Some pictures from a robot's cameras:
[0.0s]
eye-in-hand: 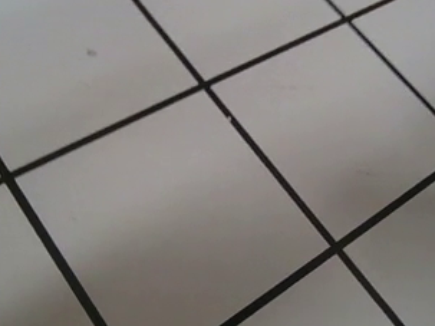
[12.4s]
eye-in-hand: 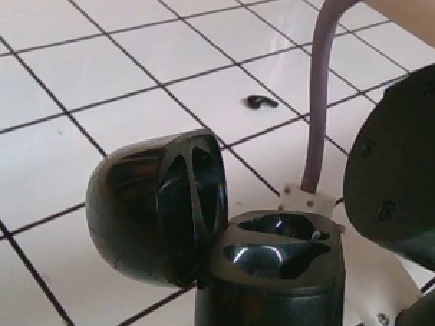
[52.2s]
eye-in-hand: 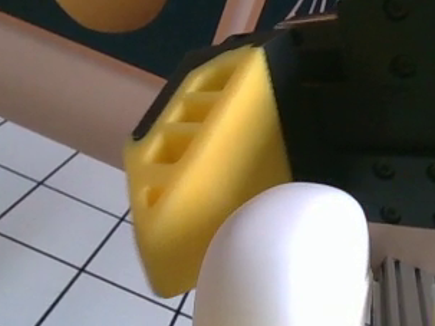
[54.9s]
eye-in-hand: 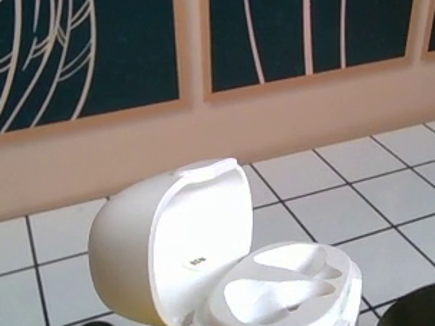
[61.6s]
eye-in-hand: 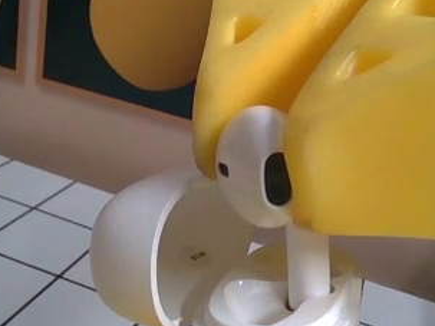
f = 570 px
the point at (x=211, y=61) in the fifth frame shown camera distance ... 78mm.
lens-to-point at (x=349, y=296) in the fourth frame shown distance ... 84mm.
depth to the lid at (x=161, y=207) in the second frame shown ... 76mm.
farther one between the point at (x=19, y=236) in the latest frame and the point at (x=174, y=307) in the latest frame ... The point at (x=19, y=236) in the latest frame.
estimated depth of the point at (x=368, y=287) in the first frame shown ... 239mm.
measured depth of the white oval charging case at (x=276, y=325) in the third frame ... 69mm.
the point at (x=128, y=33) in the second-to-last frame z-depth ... 655mm.
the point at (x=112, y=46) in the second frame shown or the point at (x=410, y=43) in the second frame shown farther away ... The point at (x=410, y=43) in the second frame shown.
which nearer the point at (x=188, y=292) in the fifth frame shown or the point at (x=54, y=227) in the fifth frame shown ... The point at (x=188, y=292) in the fifth frame shown.
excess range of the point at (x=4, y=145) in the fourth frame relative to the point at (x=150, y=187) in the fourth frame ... 580mm.
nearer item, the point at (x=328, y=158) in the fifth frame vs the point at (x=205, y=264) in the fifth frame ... The point at (x=328, y=158) in the fifth frame.
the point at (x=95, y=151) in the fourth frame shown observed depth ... 708mm.
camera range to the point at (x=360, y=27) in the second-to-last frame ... 772mm.
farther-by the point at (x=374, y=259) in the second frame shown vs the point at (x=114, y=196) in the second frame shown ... 180mm.
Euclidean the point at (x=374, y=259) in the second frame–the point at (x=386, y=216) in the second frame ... 112mm.
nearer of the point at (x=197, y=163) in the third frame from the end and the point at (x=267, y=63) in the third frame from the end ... The point at (x=197, y=163) in the third frame from the end.
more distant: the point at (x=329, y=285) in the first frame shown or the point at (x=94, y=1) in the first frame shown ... The point at (x=94, y=1) in the first frame shown.
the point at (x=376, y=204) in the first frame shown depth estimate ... 260mm.
